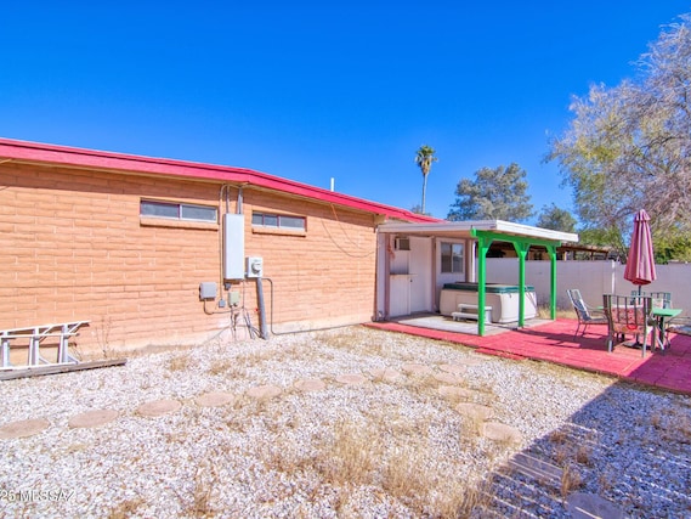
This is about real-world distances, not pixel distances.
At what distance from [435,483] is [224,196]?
608 cm

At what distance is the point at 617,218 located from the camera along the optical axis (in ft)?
41.0

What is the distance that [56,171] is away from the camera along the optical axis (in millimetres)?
5789

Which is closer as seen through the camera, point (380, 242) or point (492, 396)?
point (492, 396)

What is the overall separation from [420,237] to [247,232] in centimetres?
561

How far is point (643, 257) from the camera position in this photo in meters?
6.76

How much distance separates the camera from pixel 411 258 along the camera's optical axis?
1125 centimetres

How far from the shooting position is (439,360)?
645cm

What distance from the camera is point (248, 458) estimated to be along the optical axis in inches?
126

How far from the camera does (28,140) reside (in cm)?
537

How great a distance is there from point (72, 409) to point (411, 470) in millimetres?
3631

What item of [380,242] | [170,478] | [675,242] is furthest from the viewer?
[675,242]

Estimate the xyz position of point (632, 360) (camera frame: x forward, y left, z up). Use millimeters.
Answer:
(6155, -4682, -1646)

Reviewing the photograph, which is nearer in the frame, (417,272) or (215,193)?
(215,193)

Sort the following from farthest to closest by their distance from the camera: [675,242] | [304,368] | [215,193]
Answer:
[675,242] > [215,193] > [304,368]

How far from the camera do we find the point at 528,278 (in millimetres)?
13848

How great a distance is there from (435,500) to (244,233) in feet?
19.7

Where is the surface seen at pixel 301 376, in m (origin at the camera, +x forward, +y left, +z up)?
(5.49, 0.61, -1.64)

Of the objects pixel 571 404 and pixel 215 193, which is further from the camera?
pixel 215 193

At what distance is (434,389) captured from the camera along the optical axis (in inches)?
196

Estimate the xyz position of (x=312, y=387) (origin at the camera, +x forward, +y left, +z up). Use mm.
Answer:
(5034, 419, -1651)

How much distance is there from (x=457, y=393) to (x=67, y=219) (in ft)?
19.8

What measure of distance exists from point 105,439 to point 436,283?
31.8 ft
